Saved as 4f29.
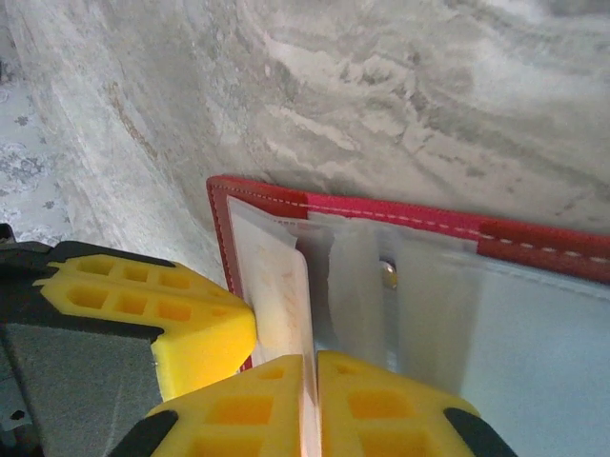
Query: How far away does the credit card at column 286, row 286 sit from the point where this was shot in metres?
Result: 0.102
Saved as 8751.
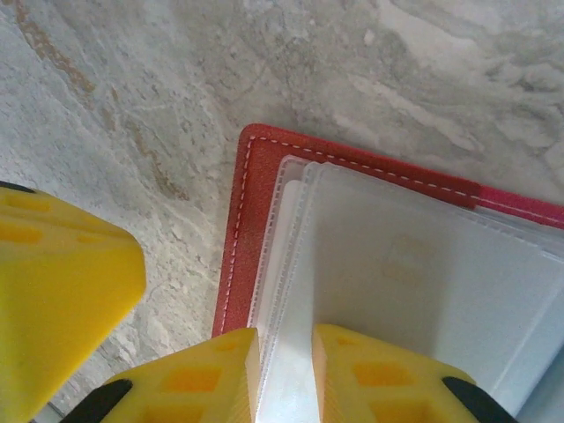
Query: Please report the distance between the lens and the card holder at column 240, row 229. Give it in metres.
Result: 0.102
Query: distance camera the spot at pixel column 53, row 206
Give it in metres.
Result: 0.088
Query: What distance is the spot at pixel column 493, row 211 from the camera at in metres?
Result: 0.072
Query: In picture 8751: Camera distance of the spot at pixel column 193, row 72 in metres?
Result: 0.103
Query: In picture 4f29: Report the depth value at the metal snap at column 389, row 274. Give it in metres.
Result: 0.079
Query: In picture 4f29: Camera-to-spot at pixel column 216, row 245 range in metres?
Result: 0.154
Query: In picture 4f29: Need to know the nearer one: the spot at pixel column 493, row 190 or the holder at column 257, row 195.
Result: spot at pixel column 493, row 190
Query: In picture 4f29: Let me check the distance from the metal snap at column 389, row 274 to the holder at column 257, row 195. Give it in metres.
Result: 0.051
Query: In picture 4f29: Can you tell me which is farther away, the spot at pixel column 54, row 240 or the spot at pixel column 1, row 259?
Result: spot at pixel column 54, row 240
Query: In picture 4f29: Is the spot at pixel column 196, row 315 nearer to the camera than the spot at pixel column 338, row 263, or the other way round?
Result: spot at pixel column 338, row 263
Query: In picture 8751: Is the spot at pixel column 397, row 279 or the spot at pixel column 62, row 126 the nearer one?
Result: spot at pixel column 397, row 279
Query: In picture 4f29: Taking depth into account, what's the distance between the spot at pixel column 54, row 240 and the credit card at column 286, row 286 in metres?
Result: 0.557
